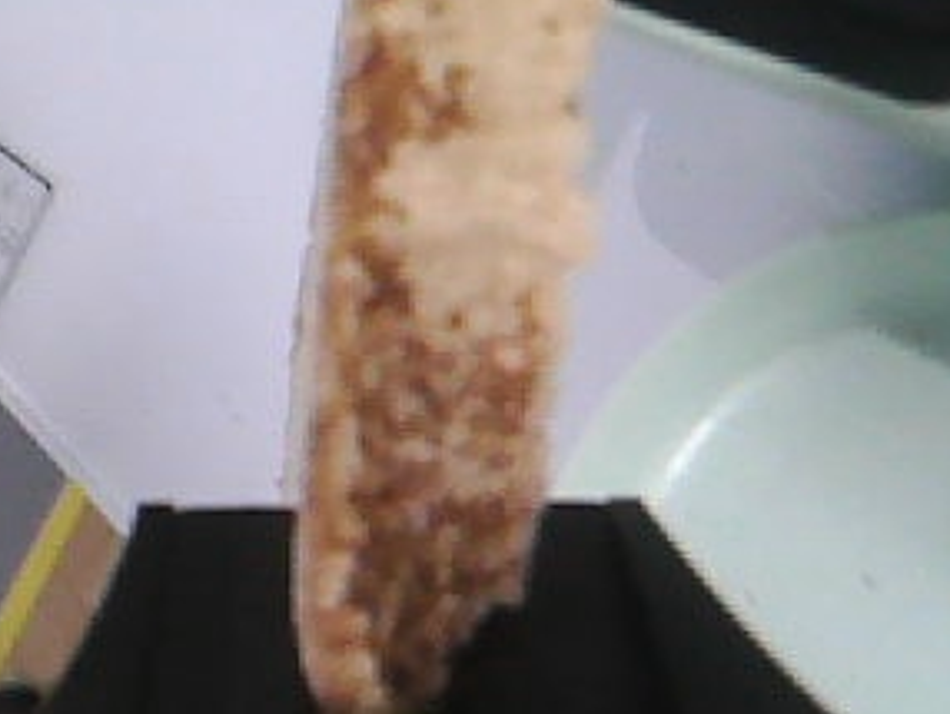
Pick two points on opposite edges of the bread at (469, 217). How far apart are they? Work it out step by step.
Actual size ≈ 1.5 cm
Opposite edges: (324, 201), (588, 231)
Size in the image = sqrt((588 - 324)^2 + (231 - 201)^2) = 266 px
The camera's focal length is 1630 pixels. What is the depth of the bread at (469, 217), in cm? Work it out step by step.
Depth = focal length * actual size / size in the image = 1630 * 1.5 / 266 = 9.2 cm
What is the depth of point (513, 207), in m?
0.090
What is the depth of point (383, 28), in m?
0.088
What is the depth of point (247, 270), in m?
0.509
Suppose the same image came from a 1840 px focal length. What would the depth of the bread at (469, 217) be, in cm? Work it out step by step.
Depth = focal length * actual size / size in the image = 1840 * 1.5 / 266 = 10.4 cm
